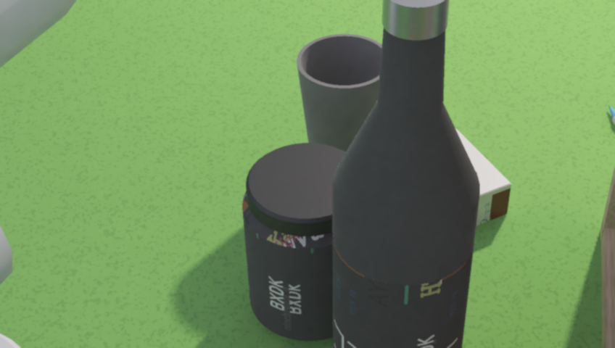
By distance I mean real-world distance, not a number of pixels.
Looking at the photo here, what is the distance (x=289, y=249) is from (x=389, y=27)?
0.212 metres

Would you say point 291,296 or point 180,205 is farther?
point 180,205

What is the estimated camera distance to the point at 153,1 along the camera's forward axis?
40.83 inches

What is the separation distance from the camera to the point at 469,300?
0.732 m

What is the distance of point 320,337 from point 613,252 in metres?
0.218

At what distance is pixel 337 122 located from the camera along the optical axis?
2.489 ft

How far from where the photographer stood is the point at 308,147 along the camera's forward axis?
68.5 centimetres

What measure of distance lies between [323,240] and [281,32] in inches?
15.25

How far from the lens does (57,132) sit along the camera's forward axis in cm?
88.3

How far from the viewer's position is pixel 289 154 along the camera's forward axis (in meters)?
0.680

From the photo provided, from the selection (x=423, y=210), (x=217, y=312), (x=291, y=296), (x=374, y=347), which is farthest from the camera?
(x=217, y=312)

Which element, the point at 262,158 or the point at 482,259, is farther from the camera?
the point at 482,259

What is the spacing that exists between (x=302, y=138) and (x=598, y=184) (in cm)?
23.9

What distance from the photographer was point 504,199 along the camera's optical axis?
78.4 centimetres

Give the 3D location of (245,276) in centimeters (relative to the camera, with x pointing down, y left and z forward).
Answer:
(7.3, 4.4, 75.4)

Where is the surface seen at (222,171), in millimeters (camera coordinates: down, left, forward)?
(-2, 68, 841)

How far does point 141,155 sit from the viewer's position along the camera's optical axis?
85.8cm

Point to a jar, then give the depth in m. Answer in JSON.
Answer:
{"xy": [291, 239], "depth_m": 0.645}
